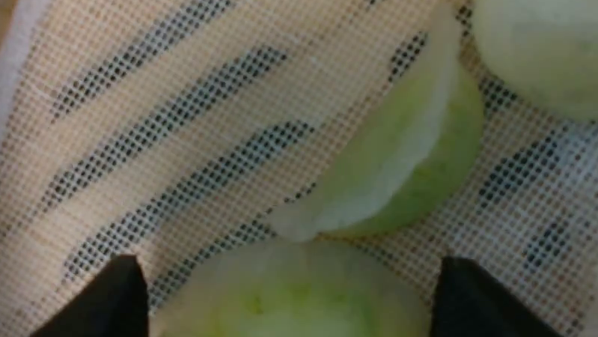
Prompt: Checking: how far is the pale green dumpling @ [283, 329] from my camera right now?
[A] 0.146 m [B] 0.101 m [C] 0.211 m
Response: B

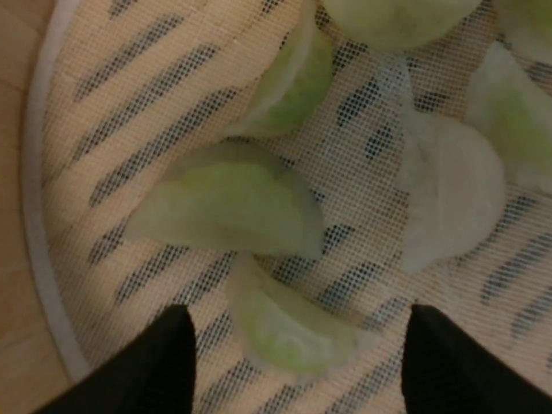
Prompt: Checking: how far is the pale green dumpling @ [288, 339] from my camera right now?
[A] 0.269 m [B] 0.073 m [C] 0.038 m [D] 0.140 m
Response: D

